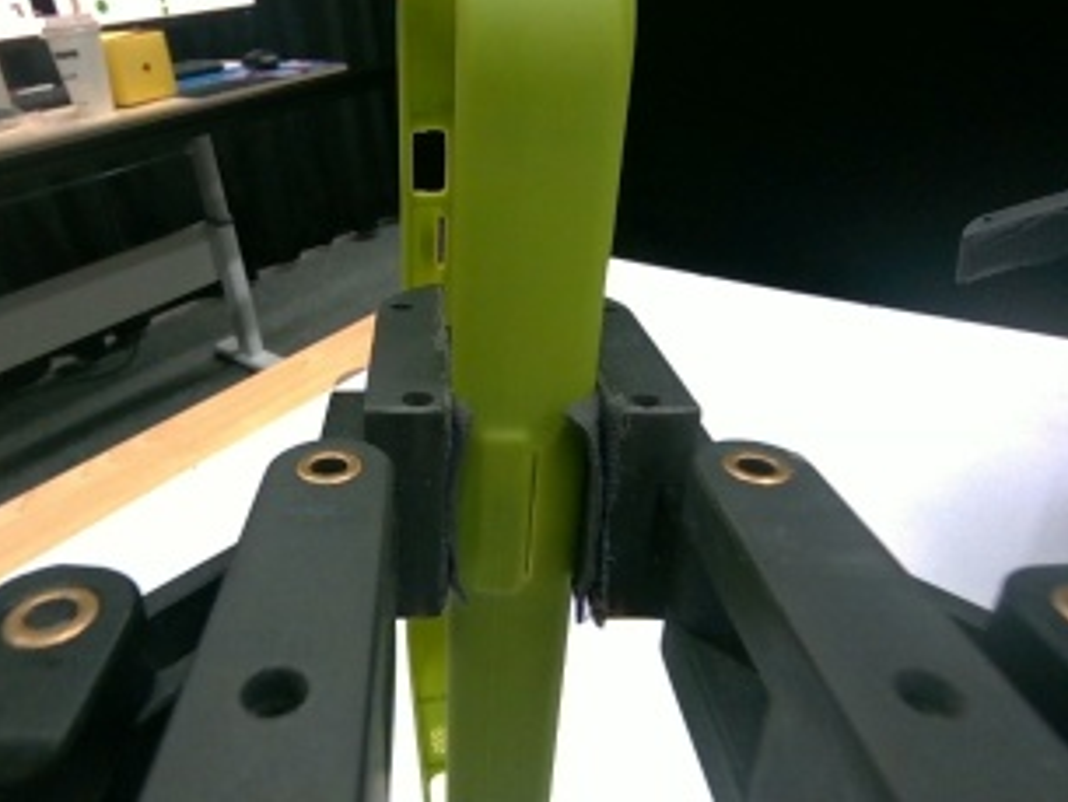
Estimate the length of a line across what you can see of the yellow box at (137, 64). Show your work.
Physical size ≈ 9.8 cm
Edges: (111, 70), (169, 59)
Size in pixels = sqrt((169 - 111)^2 + (70 - 59)^2) = 59 px
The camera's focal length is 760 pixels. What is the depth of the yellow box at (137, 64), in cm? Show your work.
Depth = focal length * physical size / size in pixels = 760 * 9.8 / 59 = 126.2 cm
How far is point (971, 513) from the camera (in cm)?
35.5
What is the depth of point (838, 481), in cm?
38.4
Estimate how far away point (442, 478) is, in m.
0.08
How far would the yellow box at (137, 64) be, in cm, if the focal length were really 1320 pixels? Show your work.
Depth = focal length * physical size / size in pixels = 1320 * 9.8 / 59 = 219.3 cm
